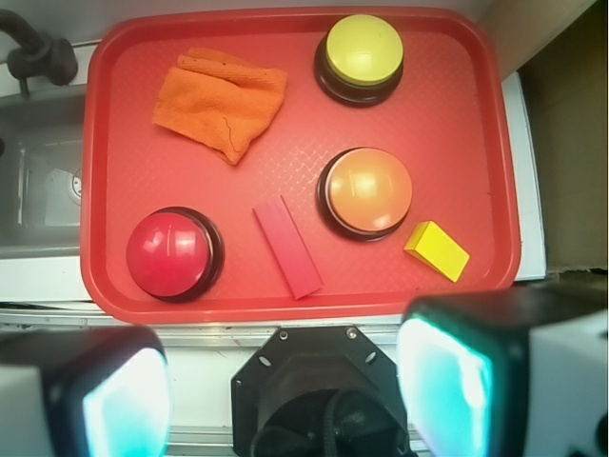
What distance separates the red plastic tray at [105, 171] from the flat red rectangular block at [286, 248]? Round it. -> About 19 centimetres
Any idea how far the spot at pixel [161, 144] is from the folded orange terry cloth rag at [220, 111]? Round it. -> About 7 centimetres
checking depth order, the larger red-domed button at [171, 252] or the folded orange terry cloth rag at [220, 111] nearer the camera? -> The larger red-domed button
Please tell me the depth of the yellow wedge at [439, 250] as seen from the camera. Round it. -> About 28 centimetres
